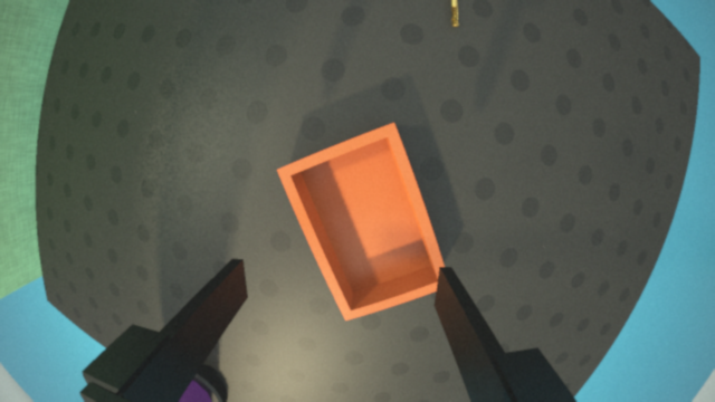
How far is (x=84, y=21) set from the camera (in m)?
0.196

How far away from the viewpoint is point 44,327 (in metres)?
1.293

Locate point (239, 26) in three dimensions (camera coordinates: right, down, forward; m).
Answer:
(-0.094, -0.140, 0.201)

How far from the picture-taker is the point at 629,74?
19.0 cm

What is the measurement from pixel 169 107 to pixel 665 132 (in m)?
0.493

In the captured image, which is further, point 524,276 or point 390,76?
point 524,276

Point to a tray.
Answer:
(365,222)

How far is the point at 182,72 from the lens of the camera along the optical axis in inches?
8.25

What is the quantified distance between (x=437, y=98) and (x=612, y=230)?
22.0 centimetres

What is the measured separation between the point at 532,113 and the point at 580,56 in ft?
0.264

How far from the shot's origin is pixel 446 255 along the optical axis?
0.233 meters

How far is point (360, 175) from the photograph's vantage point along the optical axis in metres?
0.219

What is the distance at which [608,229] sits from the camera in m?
0.223

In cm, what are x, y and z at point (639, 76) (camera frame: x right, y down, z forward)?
(28.2, -12.5, 18.9)

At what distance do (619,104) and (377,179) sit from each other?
24.4 cm

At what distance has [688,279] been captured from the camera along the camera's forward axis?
1.008 metres

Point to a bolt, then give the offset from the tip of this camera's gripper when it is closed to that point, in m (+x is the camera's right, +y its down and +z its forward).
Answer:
(455,12), offset (0.082, -0.182, 0.043)

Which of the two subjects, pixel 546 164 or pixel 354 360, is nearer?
pixel 546 164
